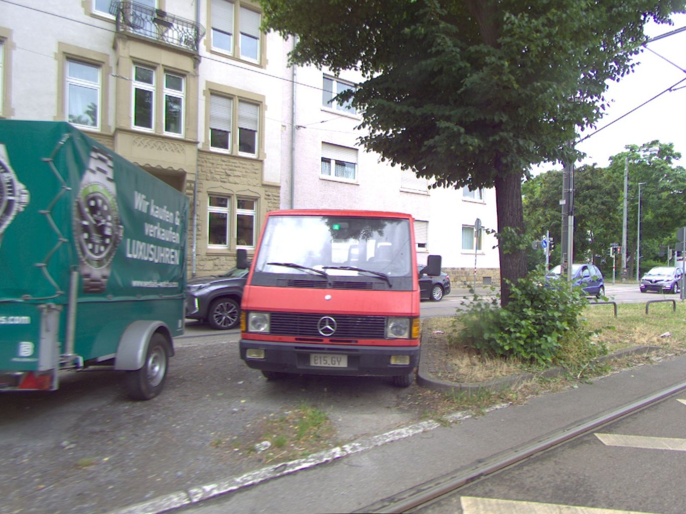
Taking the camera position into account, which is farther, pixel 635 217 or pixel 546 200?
pixel 546 200

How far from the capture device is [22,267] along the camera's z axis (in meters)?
3.26

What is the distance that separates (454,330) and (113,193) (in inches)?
193

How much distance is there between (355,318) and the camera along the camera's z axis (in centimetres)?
391

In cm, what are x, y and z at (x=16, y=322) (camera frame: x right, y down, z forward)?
(-233, 45, 319)

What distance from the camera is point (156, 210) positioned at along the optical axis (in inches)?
197

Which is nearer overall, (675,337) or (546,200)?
(675,337)

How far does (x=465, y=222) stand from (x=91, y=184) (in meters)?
22.2

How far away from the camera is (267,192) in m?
17.1

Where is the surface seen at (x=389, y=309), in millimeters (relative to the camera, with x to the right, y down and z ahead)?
(430, 465, 3883)

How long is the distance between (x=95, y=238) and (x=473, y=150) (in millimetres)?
4333

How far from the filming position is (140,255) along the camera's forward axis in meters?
4.68

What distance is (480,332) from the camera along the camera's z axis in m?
5.49

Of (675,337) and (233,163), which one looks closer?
(675,337)

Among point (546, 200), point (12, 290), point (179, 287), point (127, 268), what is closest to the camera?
point (12, 290)

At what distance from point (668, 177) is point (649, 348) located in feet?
121

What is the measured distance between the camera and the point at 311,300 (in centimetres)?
396

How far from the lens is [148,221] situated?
4846 mm

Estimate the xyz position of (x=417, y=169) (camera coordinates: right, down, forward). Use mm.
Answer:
(1259, -1415, 7062)

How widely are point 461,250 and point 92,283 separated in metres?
21.6

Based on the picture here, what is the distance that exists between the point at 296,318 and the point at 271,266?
54 centimetres

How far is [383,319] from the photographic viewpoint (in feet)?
13.0

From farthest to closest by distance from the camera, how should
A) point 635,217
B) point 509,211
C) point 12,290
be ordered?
point 635,217 → point 509,211 → point 12,290
